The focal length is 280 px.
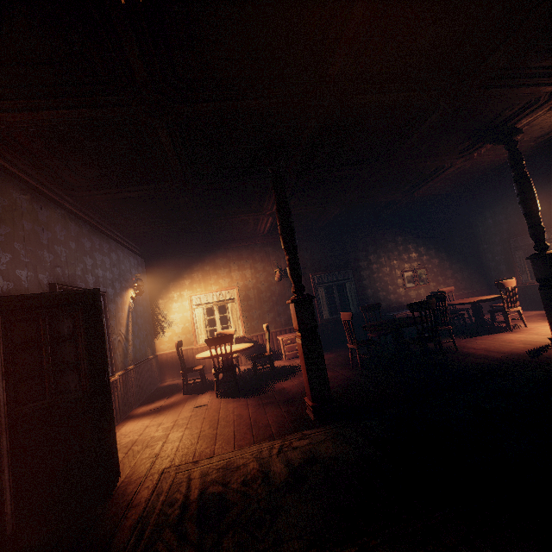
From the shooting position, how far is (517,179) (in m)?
5.01

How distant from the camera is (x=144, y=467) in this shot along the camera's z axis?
3.24 meters

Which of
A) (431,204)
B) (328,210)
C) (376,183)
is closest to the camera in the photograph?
(376,183)

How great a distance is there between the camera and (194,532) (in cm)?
209

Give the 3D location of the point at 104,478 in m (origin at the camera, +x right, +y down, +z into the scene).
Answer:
(-1.91, 2.25, 3.07)

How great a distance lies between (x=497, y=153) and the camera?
234 inches

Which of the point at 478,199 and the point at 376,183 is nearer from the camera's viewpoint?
the point at 376,183

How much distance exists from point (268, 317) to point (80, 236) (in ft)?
18.1

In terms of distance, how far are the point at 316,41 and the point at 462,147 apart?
4.23 m

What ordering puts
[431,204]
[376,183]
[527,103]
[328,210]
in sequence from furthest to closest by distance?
1. [431,204]
2. [328,210]
3. [376,183]
4. [527,103]

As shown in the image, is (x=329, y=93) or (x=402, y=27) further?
(x=329, y=93)

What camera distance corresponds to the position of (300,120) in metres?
3.67

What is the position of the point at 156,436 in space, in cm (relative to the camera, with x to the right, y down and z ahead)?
(-179, 241, 414)

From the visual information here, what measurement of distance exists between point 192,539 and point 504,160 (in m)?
8.70

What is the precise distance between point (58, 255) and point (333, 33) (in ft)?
14.9

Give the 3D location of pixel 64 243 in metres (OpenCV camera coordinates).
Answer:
(-3.34, -0.51, 4.35)

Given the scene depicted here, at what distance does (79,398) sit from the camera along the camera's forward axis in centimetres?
309

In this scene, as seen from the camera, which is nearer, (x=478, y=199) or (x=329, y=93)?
(x=329, y=93)

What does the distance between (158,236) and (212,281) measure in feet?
7.26

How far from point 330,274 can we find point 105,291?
6.51 meters

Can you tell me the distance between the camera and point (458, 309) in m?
8.46

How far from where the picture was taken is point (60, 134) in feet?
10.3

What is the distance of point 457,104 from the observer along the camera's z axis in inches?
156
